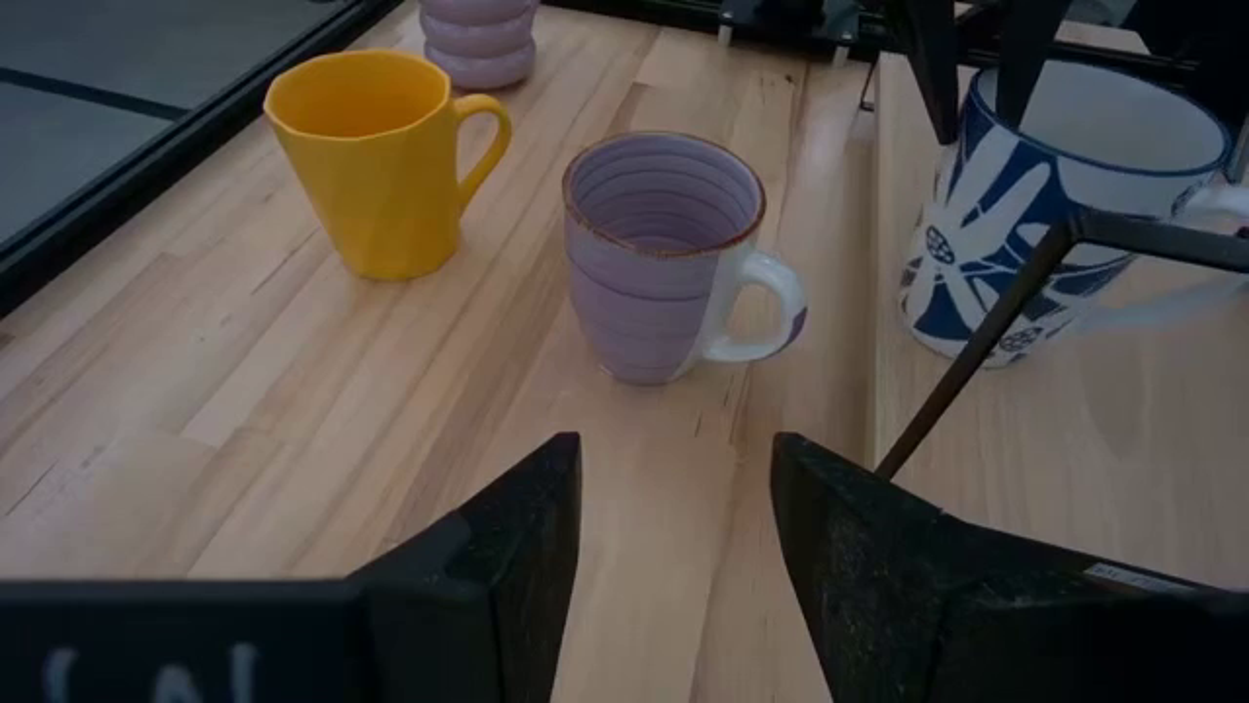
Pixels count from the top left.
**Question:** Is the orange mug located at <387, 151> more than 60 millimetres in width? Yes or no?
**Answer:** Yes

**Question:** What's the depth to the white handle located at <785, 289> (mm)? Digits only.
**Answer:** 261

